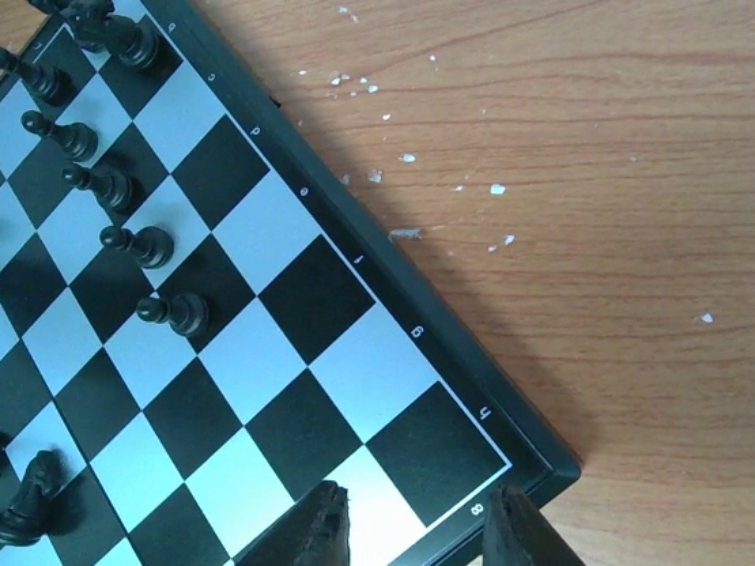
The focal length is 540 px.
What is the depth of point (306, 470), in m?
0.17
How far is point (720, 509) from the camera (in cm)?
14.9
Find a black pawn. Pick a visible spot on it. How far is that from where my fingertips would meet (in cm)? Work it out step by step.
Where the fingertips would meet: at (422, 505), depth: about 9.6 cm
Black pawn: at (150, 245), depth: about 18.9 cm
Forward = object depth - fingertip depth = 18.9 - 9.6 = 9.3 cm
Right of the fingertips: about -9.6 cm
Down from the fingertips: about -6.1 cm
Straight-line distance = sqrt(forward^2 + right^2 + down^2) = sqrt(9.3^2 + (-9.6)^2 + (-6.1)^2) = 14.7 cm
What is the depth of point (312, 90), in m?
0.20
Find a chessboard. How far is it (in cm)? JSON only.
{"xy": [328, 368], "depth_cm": 17.2}
